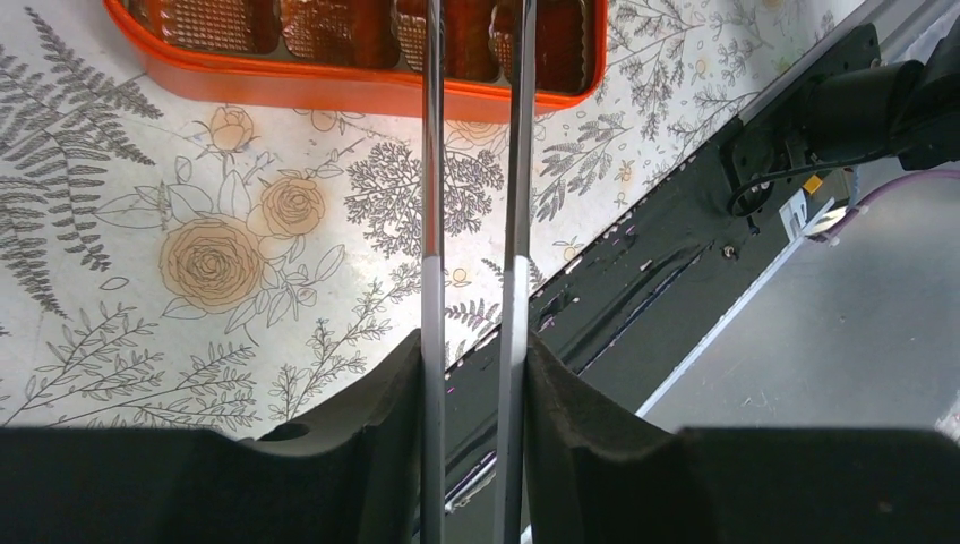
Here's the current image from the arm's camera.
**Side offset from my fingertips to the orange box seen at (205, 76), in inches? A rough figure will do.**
left 4

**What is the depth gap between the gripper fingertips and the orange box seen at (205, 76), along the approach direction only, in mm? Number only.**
73

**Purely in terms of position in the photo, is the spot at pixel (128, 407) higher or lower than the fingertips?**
lower

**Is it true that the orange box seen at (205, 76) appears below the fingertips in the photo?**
no

